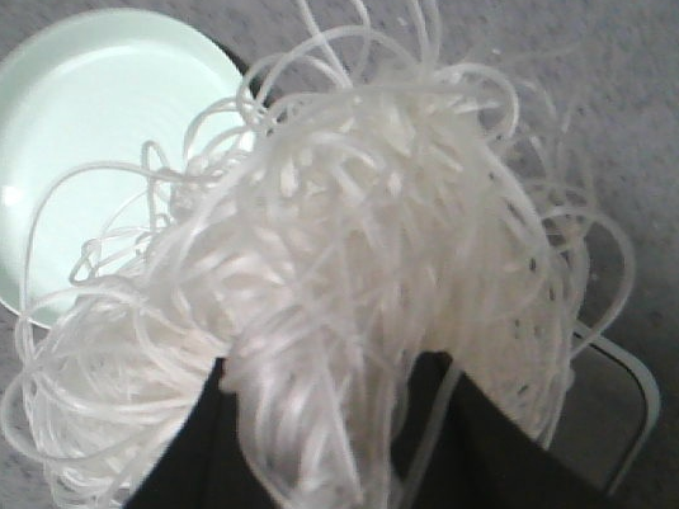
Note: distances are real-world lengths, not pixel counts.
Euclidean distance point column 12, row 375 to point column 392, row 502 ... 320 millimeters
Euclidean distance point column 81, row 218 to point column 362, row 47 ... 188 millimeters
Euclidean distance point column 118, row 461 to point column 533, row 462 ... 130 millimeters
measured depth of point column 12, row 375 ... 347 millimeters
camera range to point column 343, row 400 ... 98 millimeters
point column 362, row 47 depth estimate ... 352 millimeters
greater camera distance (point column 118, row 461, point column 392, row 502) ... point column 118, row 461
point column 81, row 218 camera range ... 355 millimeters
